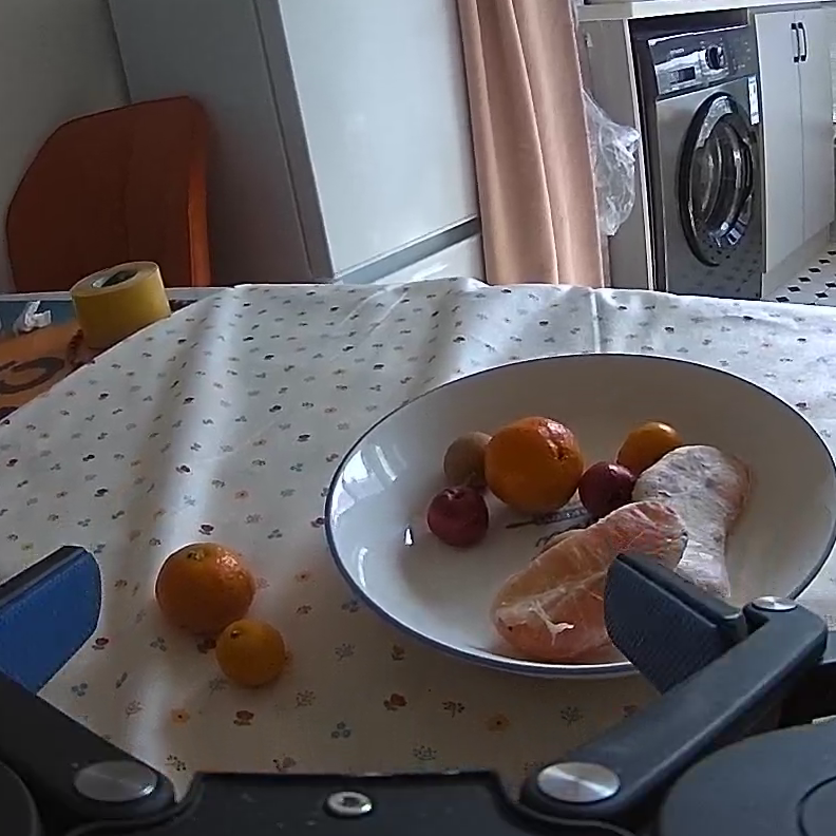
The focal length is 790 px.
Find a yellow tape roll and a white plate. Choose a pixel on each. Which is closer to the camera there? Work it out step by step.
Yellow tape roll: pixel (116, 300), depth ≈ 62.4 cm
White plate: pixel (428, 585), depth ≈ 30.1 cm
Depths: 30.1 < 62.4
Closer to the camera: white plate
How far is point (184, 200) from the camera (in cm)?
115.4
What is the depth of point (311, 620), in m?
0.304
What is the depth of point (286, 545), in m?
0.354
